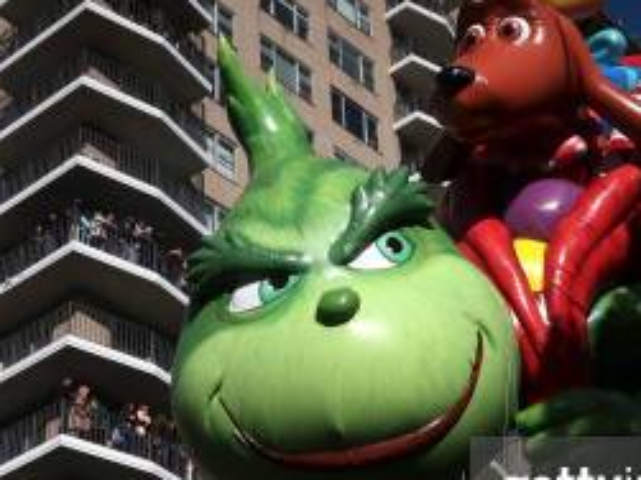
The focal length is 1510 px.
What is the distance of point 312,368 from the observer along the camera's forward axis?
664 centimetres

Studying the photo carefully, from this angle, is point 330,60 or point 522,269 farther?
point 330,60

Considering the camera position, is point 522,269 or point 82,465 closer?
point 522,269

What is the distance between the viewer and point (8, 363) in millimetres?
31171

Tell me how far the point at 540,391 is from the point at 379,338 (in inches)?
38.3

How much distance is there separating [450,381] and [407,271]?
26.1 inches

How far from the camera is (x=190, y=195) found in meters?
34.4

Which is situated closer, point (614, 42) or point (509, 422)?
point (509, 422)

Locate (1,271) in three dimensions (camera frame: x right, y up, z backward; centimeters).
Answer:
(-687, -69, -3248)

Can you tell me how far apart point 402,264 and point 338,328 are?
581 millimetres

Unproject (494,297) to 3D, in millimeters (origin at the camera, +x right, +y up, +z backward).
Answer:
(814, -269, -7048)

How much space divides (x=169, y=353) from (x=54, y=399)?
9.12 ft

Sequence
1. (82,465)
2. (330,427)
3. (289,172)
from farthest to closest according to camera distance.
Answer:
1. (82,465)
2. (289,172)
3. (330,427)

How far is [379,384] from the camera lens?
6549 millimetres

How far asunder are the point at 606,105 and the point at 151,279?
75.9 ft

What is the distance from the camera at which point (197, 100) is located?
120 ft

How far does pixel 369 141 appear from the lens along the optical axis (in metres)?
41.5

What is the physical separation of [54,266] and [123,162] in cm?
440

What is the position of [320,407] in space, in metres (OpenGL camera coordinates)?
(0.00, -0.73, -6.57)

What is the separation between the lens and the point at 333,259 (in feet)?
23.5

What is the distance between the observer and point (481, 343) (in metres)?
6.78

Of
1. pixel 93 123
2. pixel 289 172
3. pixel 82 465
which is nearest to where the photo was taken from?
pixel 289 172

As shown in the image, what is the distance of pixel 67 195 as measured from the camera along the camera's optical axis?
106 feet
